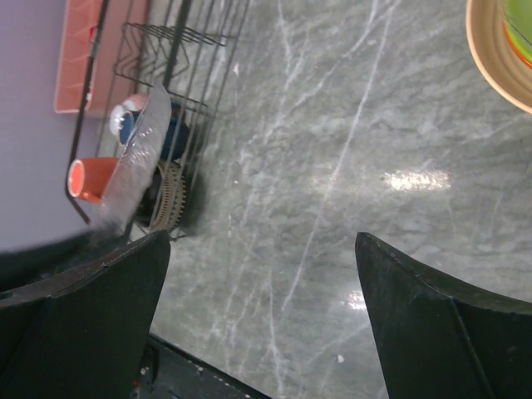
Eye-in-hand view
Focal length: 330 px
If the orange mug were picked up and set down at the large tan-yellow plate at column 503, row 70, it would have traveled across the image to the right.
The depth of the large tan-yellow plate at column 503, row 70 relative to the orange mug, from the camera's perspective: closer.
Toward the large tan-yellow plate at column 503, row 70, the orange mug must move in the image in this vertical direction: up.
